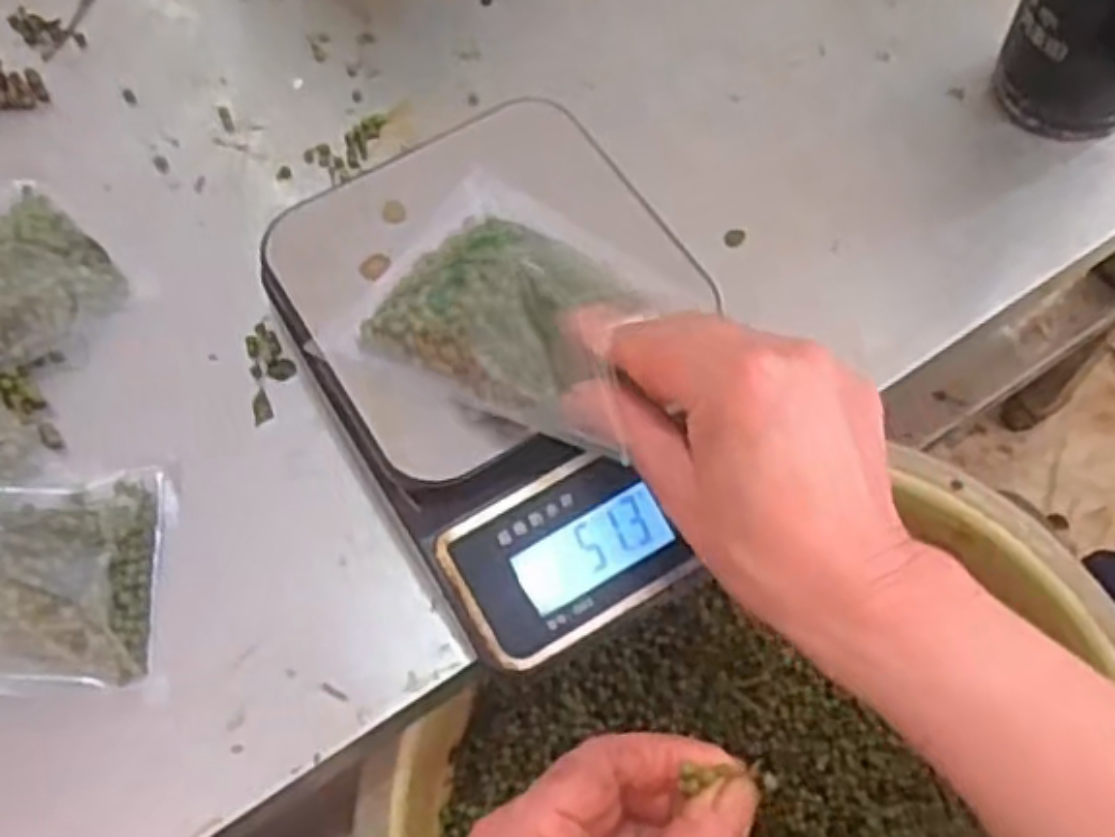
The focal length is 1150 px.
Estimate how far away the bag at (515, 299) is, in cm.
43.1
